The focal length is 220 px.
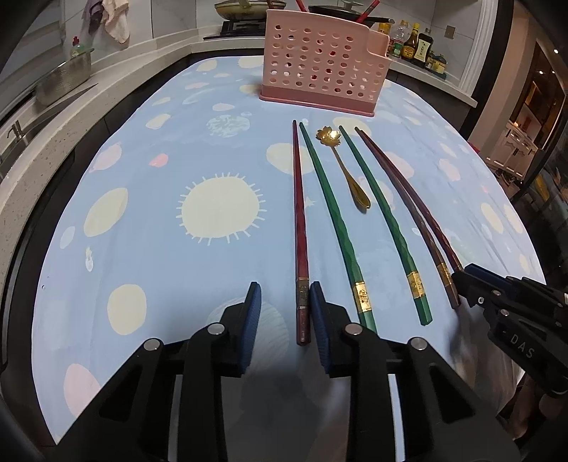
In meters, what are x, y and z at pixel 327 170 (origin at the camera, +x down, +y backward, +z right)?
(-0.057, -0.197, 0.041)

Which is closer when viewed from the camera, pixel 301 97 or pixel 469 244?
pixel 469 244

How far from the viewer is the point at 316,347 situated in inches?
4.34

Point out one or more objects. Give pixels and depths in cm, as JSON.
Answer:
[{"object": "gold spoon", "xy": [343, 171], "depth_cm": 19.9}, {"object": "worktop", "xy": [142, 220], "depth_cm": 14.5}, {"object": "pink holder", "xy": [320, 60], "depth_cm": 22.9}]

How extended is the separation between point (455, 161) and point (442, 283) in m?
0.255

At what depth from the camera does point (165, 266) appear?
12.8 centimetres

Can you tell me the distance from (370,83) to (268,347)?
344 millimetres

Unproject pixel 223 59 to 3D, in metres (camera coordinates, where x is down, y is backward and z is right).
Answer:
(-0.428, -0.406, -0.151)

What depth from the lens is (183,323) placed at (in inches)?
4.32

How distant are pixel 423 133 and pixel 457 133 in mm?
186

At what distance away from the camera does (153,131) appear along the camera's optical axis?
21.1 cm

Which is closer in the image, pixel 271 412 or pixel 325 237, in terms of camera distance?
pixel 271 412

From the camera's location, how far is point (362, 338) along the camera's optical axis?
7.1cm

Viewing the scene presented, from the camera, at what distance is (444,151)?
0.896ft

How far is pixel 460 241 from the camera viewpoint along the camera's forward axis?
166 millimetres

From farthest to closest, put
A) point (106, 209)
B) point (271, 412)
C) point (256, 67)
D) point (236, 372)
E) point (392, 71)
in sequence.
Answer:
point (392, 71) > point (256, 67) > point (106, 209) > point (271, 412) > point (236, 372)

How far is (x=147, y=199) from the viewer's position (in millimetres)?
156

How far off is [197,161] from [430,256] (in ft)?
0.736
